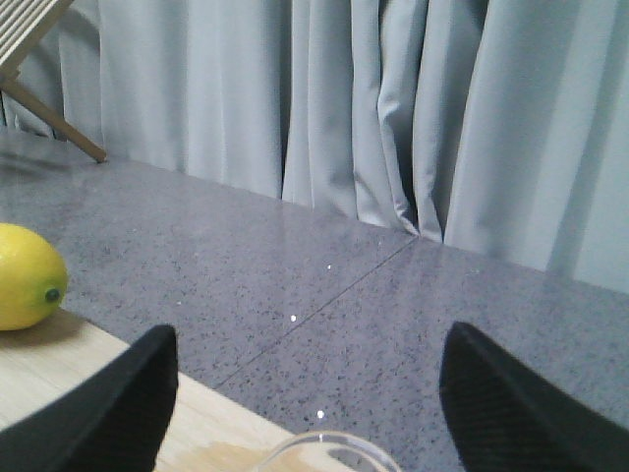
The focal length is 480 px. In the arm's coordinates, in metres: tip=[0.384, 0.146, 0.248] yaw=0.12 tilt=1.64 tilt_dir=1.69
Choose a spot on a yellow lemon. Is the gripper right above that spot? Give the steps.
Yellow lemon: pixel (26, 274)
Spot straight below the gripper: below the image
Gap right in the image ~ -0.165 m
Gap up in the image ~ 0.158 m
Image right, in the arm's axes = (cos(yaw), sin(yaw)) = (cos(0.12), sin(0.12)) = (0.993, 0.120)
Image up, in the arm's axes = (-sin(yaw), cos(yaw)) = (-0.120, 0.993)
Move = gap right * image right + gap up * image up = -0.165 * (0.993, 0.120) + 0.158 * (-0.120, 0.993) = (-0.183, 0.137) m
Goal = tip + move = (0.384, 0.146) + (-0.183, 0.137) = (0.201, 0.283) m
Distance to move = sqrt((-0.183)**2 + 0.137**2) = 0.229 m
Lined up (within 0.02 m)? 0.229 >= 0.02, so no
